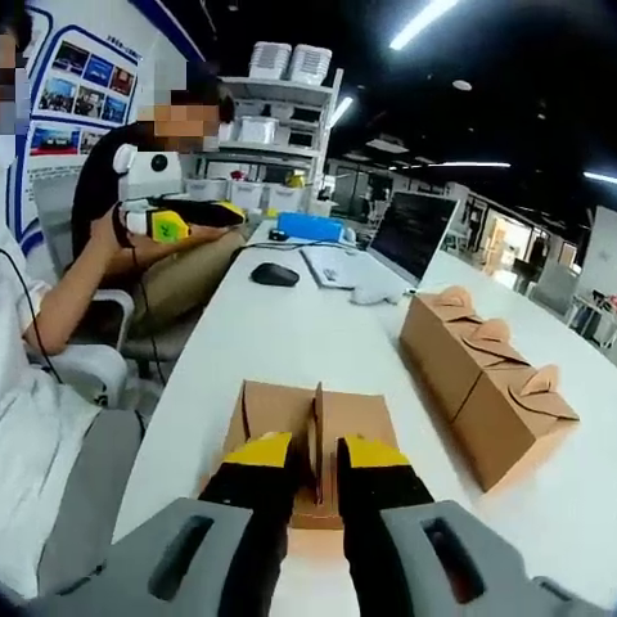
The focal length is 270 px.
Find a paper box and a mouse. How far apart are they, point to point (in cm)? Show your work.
Paper box: pixel (513, 418), depth ≈ 16.9 cm
Mouse: pixel (274, 275), depth ≈ 54.1 cm
Difference across the image ≈ 29.9 cm
Depth difference = 54.1 − 16.9 = 37.2 cm
Total distance = √(difference across the image² + depth difference²) = √(29.9² + 37.2²) = 47.7 cm
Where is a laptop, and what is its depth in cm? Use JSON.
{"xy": [405, 244], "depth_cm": 71.2}
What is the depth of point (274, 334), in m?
0.38
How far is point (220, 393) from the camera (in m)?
0.26
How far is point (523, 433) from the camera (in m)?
0.15
